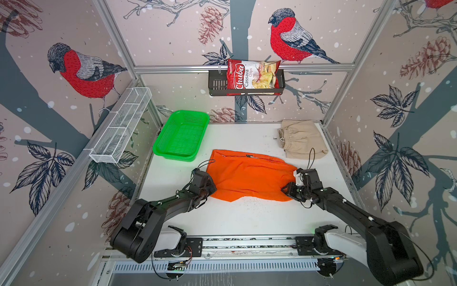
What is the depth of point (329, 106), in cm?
116.9
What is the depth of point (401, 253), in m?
0.42
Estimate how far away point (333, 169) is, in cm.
100.7
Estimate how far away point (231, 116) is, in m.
1.24
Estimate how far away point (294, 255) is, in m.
0.73
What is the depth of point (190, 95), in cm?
110.6
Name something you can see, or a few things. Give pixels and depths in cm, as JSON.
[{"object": "green plastic basket", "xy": [181, 138], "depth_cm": 115.0}]
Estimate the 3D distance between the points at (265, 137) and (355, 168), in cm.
53.7
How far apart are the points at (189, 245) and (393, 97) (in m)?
1.06
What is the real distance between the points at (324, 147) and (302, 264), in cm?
63.8
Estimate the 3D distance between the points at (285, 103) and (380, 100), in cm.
49.8
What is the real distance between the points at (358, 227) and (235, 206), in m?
0.52
